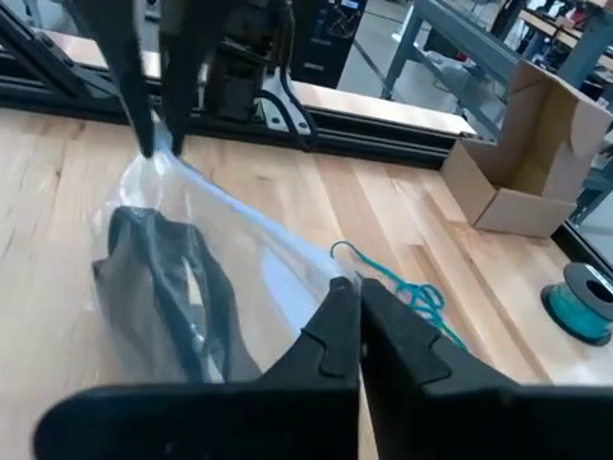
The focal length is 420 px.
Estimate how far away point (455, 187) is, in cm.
47.8
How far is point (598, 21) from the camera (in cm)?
122.7
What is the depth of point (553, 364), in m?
0.325
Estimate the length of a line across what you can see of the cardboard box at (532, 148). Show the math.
Physical size: about 15.5 cm
Opposite edges: (480, 227), (573, 88)
Size in the image = sqrt((573 - 480)^2 + (227 - 88)^2) = 167 px
